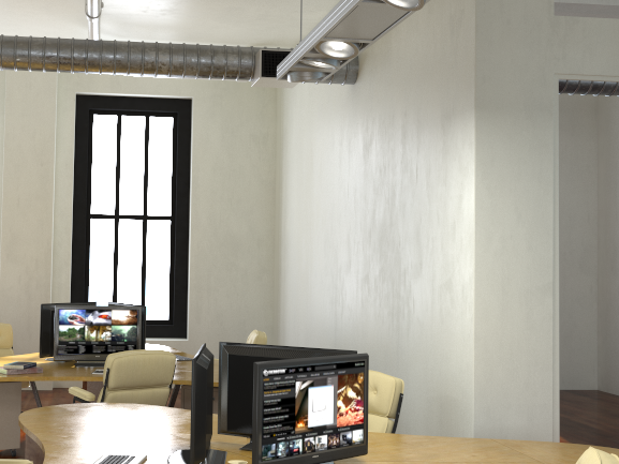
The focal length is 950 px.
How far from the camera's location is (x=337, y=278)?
9719mm

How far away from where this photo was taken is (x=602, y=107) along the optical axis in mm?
14047

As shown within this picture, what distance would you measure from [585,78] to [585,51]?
7.0 inches

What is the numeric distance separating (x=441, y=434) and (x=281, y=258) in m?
5.96

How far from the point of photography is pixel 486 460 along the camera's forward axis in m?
5.08

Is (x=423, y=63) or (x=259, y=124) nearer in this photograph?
(x=423, y=63)

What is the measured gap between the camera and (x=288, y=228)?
12192 millimetres

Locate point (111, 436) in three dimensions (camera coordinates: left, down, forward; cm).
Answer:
(112, 115, 530)

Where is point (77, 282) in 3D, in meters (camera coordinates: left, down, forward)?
(3.14, 0.68, 12.65)

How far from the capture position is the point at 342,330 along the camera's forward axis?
9.48 m

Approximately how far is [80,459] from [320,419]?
3.98 ft

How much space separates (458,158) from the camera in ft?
21.7

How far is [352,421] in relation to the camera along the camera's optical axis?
4764 millimetres

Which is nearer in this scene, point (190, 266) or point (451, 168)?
point (451, 168)

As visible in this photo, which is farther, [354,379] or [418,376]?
[418,376]

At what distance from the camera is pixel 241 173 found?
512 inches

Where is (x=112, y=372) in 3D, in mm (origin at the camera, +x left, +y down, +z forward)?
(1514, 1078, 7198)

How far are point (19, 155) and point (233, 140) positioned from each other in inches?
113

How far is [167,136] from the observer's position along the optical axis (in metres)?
20.8

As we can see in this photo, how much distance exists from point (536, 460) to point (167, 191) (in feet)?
53.6

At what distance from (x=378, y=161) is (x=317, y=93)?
258 centimetres

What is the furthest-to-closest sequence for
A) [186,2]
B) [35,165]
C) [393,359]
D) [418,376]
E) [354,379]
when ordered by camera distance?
1. [35,165]
2. [186,2]
3. [393,359]
4. [418,376]
5. [354,379]

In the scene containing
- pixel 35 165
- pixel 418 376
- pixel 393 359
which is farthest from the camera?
pixel 35 165
